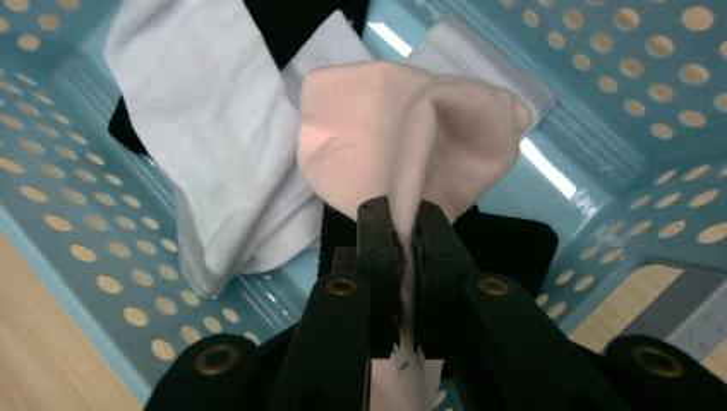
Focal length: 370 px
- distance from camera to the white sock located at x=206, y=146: 17.8 cm
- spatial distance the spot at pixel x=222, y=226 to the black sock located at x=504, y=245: 12.4 cm
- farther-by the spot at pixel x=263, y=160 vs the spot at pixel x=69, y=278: 4.5 cm
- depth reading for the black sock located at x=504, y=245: 16.1 cm
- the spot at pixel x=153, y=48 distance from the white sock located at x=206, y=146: 7.3 cm
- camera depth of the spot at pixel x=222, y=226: 16.4 cm
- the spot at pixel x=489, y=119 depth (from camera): 11.2 cm
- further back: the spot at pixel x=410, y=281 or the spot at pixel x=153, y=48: the spot at pixel x=153, y=48
